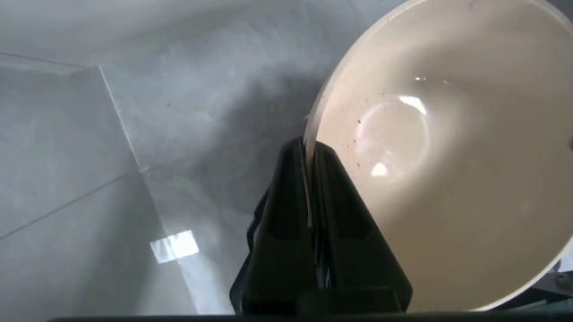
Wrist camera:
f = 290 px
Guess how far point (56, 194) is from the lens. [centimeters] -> 41.4 cm.
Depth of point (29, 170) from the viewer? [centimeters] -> 38.1 cm.
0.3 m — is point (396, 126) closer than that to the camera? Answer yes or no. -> Yes.
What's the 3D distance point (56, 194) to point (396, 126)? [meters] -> 0.466 m.
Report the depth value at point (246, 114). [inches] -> 24.6 in.
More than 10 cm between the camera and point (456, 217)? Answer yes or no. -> Yes.
